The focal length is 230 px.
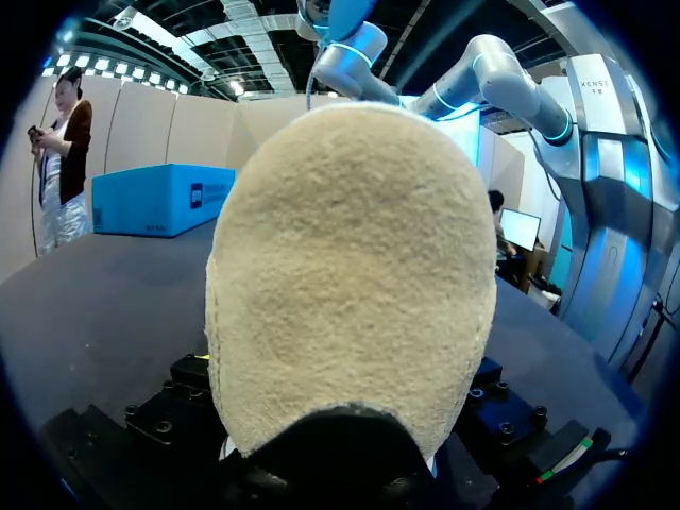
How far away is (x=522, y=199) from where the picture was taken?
2.154 m

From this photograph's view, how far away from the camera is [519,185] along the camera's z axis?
81.84 inches

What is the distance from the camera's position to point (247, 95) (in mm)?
4792

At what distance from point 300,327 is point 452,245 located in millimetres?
38

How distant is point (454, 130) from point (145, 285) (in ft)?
6.672

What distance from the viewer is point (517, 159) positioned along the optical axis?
1.972 meters

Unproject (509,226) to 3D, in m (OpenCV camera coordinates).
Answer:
(1.950, -0.381, 1.993)

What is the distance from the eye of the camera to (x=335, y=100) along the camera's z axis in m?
1.988

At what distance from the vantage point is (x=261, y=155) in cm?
4.7

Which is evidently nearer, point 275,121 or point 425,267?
point 425,267

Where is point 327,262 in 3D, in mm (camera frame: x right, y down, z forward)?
(-2, 1, 46)

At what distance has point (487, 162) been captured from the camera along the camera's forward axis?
1.881m

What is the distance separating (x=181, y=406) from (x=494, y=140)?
2.917 metres

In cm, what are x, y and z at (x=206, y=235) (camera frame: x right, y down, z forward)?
(-25.5, -4.8, 38.2)

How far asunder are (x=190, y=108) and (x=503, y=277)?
3.737 meters

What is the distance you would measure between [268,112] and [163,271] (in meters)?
2.604

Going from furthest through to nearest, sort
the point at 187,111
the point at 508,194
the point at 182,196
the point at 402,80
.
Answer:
the point at 402,80, the point at 508,194, the point at 187,111, the point at 182,196

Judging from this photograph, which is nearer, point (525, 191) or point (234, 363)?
point (234, 363)

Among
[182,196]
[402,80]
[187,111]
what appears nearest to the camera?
[182,196]

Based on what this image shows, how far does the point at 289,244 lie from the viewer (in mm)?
47

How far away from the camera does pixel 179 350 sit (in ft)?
0.387

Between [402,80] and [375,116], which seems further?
[402,80]

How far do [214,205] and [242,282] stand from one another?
0.579m
